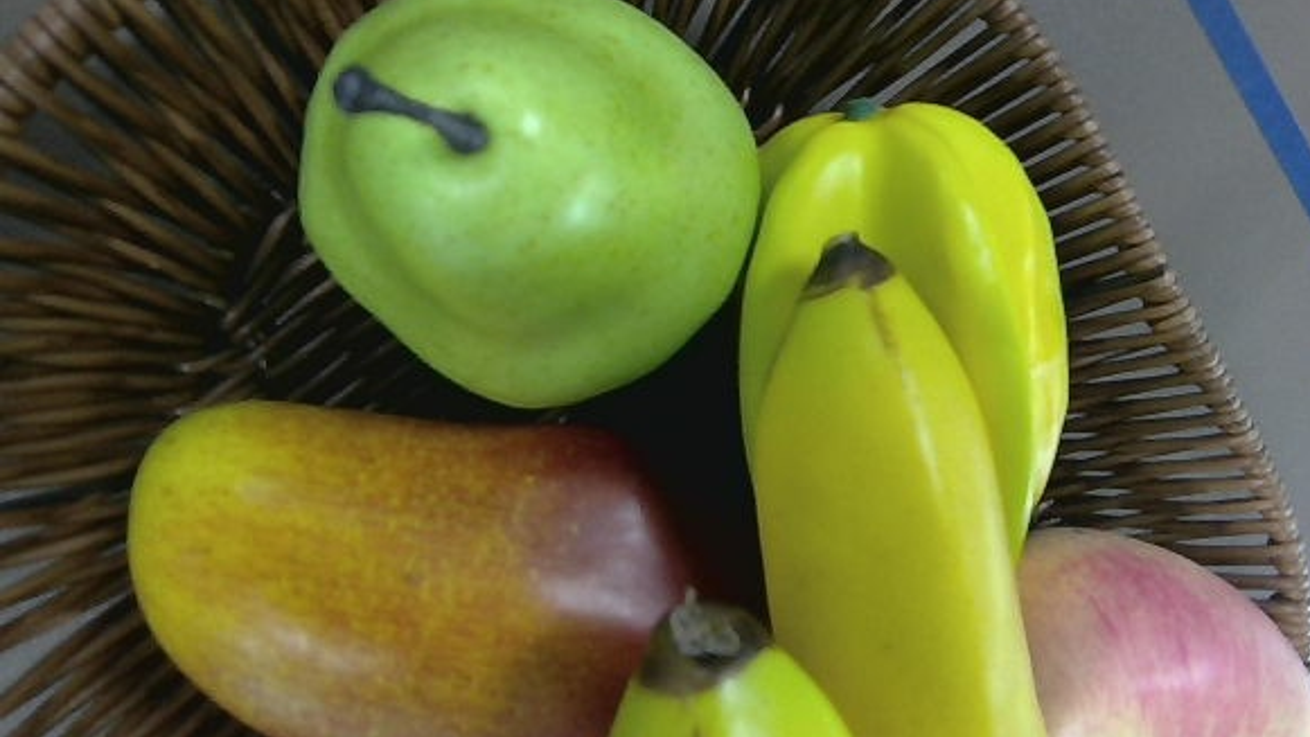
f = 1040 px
- The round brown woven wicker basket at (163, 285) and the green pear at (533, 176): which of them is farther from the lens?
- The round brown woven wicker basket.
- Jaw opening for the green pear at (533, 176), in cm?
- Roughly 7.0 centimetres.
- camera to the red apple at (1180, 699) distance pls
Measure in cm.
- Roughly 18.9 centimetres.
